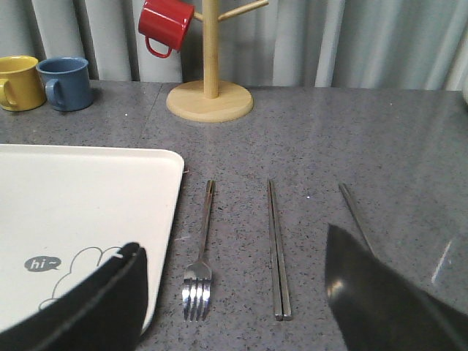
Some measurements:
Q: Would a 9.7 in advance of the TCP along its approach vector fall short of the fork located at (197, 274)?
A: no
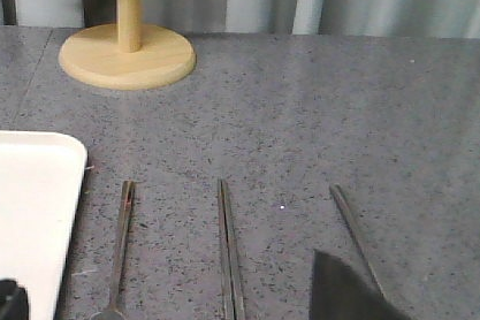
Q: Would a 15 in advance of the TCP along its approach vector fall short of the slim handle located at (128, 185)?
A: no
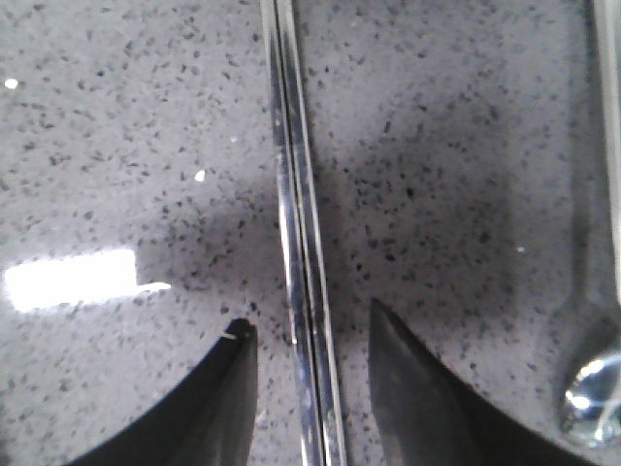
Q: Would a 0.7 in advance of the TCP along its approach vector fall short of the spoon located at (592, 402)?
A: yes
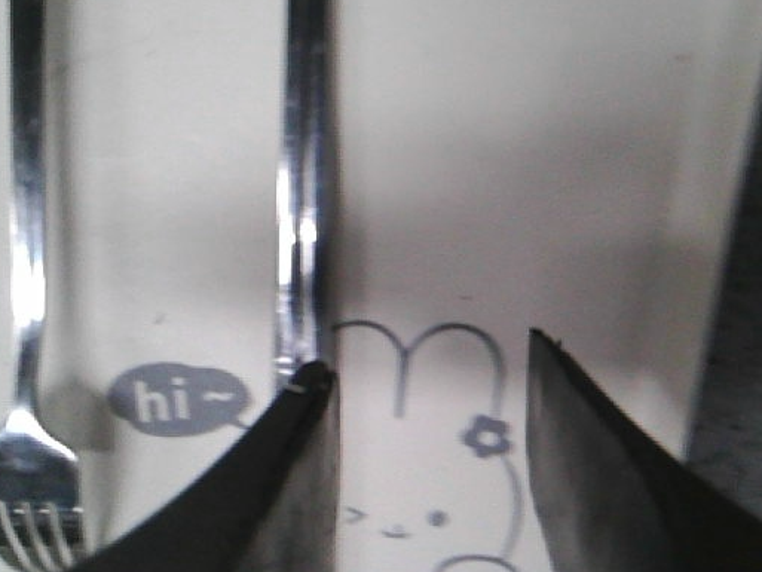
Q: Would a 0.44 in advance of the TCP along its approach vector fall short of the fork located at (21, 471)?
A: yes
